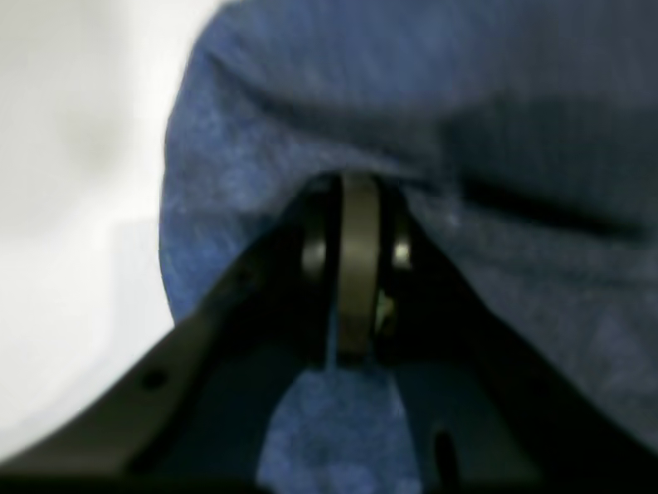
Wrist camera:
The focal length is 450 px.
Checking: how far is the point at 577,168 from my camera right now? Roughly 11.0 centimeters.
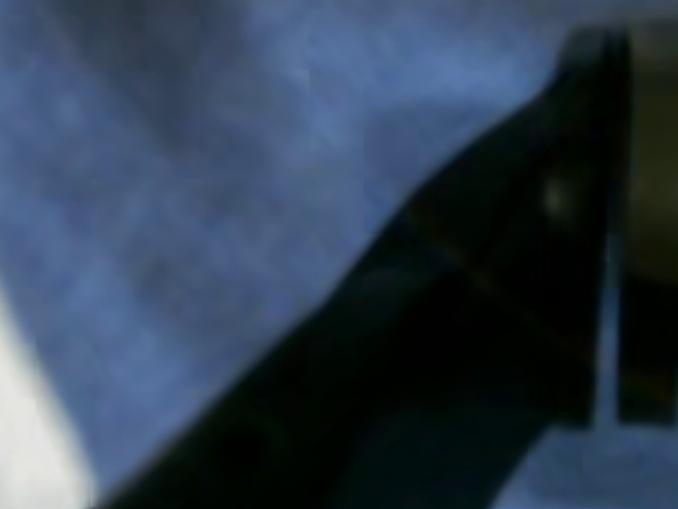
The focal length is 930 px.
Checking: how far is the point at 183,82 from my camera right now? Roughly 15.6 centimeters.
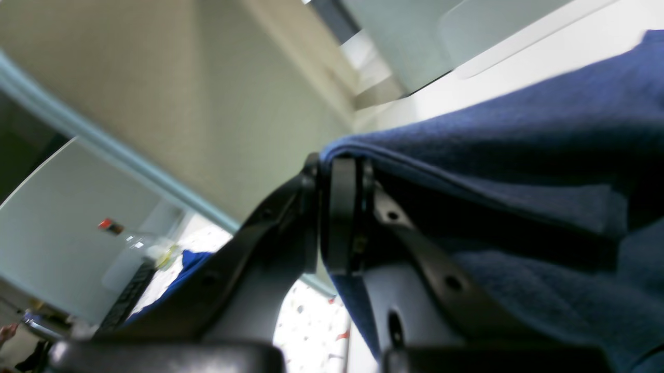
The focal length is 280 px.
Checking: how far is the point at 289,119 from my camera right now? Roughly 43.7 centimeters.
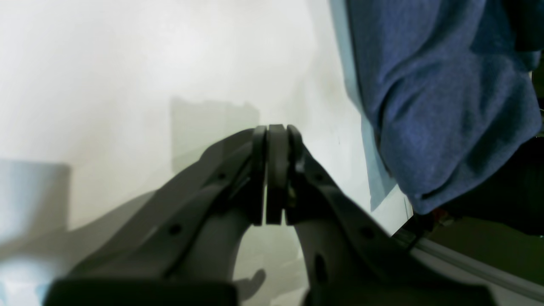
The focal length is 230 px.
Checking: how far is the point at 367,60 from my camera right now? Roughly 15.4 centimeters.
